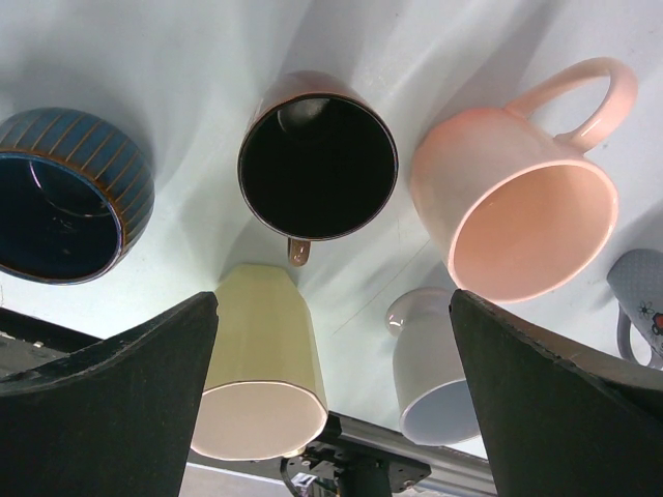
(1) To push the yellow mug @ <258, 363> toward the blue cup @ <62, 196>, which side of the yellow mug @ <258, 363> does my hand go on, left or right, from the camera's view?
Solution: right
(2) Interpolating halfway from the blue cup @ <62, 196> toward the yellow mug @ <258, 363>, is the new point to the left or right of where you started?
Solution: right
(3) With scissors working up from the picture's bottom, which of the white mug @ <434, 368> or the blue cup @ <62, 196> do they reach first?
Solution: the white mug
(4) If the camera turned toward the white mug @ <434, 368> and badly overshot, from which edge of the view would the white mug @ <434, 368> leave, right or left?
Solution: left
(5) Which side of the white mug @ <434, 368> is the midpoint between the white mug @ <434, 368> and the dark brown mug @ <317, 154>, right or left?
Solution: left
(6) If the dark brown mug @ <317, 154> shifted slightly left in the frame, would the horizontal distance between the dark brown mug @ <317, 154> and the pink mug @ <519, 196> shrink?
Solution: no
